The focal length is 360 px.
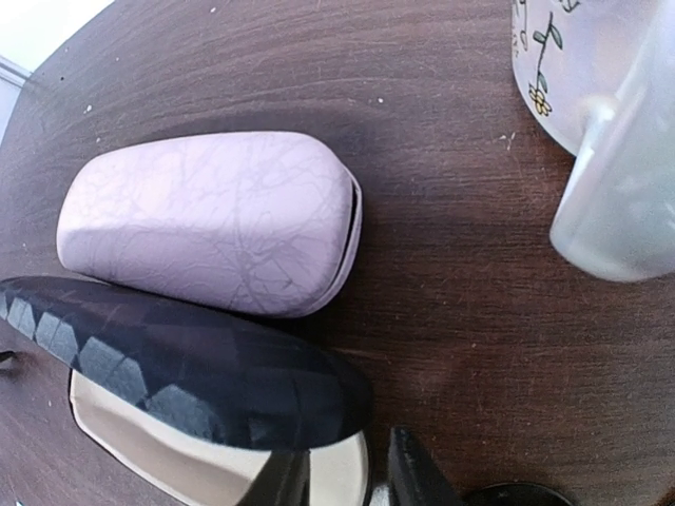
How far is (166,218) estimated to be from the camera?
10.9 centimetres

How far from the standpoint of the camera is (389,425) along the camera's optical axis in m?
0.109

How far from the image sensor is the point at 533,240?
10.4 cm

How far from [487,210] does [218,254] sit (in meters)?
0.086

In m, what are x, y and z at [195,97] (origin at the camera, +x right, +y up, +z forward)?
(-0.081, 0.085, 0.175)

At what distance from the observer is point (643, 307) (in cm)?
8.6

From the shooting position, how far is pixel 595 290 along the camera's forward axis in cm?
9.3

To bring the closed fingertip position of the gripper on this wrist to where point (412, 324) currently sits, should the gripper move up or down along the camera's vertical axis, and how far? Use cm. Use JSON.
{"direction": "up", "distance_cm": 3.1}

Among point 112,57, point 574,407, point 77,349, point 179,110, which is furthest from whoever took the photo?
point 112,57

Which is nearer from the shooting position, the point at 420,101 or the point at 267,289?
the point at 267,289

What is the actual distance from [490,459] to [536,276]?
6.1cm

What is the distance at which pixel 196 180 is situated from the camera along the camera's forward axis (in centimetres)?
10.9

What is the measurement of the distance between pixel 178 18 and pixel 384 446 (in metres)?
0.291

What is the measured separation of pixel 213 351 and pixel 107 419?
13.1 cm

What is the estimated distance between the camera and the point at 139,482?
144 mm

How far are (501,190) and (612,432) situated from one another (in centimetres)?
9.0

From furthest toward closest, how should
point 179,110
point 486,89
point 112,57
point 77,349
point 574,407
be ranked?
point 112,57 > point 179,110 > point 486,89 > point 574,407 > point 77,349

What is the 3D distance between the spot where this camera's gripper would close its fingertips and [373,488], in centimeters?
3.3

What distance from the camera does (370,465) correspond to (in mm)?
108

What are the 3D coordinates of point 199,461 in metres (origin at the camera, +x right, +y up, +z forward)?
(-0.057, -0.085, 0.119)

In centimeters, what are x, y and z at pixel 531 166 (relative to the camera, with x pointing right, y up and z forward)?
(6.4, 2.9, 10.8)

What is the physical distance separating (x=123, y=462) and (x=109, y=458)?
0.219 feet

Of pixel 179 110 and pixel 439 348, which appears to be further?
pixel 179 110

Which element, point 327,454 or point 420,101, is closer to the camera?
point 327,454

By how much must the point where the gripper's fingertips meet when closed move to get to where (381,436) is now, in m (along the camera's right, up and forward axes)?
(0.011, -0.008, 0.017)

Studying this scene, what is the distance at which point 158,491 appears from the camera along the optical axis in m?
0.138

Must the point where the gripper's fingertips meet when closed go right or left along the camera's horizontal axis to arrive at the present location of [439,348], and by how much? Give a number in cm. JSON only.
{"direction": "right", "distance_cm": 2.9}
